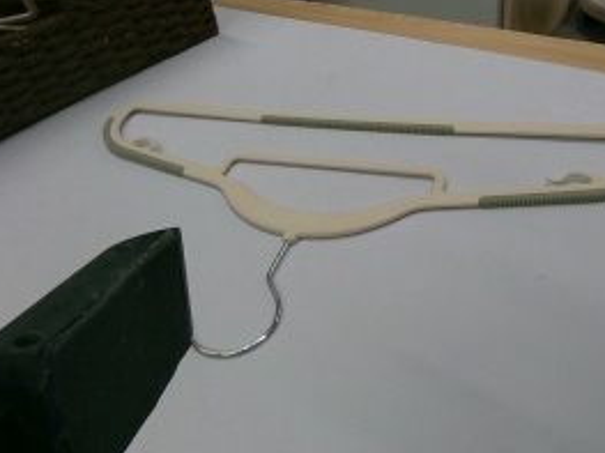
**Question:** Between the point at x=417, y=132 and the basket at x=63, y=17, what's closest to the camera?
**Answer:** point at x=417, y=132

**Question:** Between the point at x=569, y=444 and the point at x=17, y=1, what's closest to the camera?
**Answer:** point at x=569, y=444

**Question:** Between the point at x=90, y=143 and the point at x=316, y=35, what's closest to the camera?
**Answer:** point at x=90, y=143

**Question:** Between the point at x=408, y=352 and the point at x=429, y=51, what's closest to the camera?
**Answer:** point at x=408, y=352

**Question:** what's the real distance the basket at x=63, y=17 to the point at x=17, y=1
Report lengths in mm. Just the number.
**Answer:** 32

